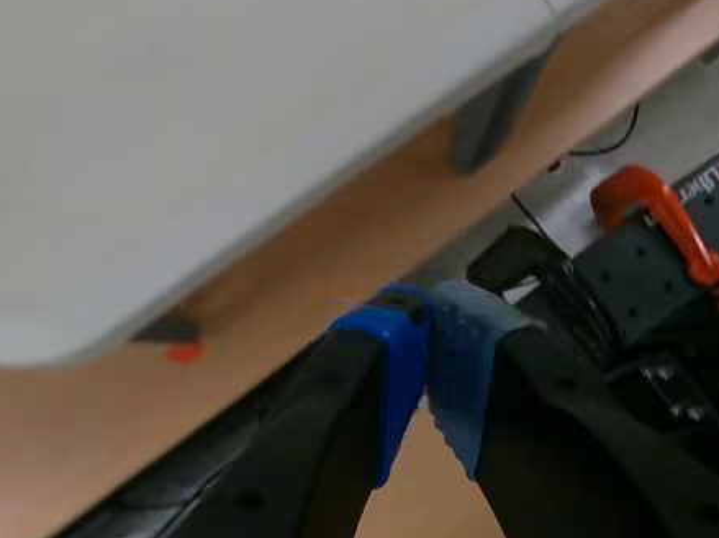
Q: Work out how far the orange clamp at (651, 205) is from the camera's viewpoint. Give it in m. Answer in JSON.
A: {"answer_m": 0.437}
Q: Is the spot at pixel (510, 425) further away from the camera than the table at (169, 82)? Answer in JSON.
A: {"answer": false}
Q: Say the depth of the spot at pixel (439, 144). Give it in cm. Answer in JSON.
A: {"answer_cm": 47.6}
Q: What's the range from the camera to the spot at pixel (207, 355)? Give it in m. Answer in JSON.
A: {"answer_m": 0.466}
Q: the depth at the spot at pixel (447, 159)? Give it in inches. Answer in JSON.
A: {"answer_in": 18.5}
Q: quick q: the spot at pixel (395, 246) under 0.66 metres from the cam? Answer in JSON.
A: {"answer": true}
